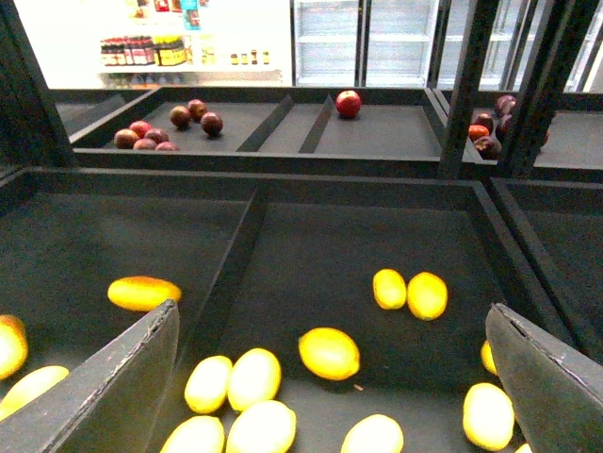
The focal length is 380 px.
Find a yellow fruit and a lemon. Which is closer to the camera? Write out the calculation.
Yellow fruit: pixel (330, 353), depth ~ 53.9 cm
Lemon: pixel (428, 292), depth ~ 63.3 cm
Compare the depths: 53.9 < 63.3
Closer to the camera: yellow fruit
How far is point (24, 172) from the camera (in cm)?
100.5
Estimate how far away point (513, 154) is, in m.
0.90
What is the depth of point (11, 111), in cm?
96.2
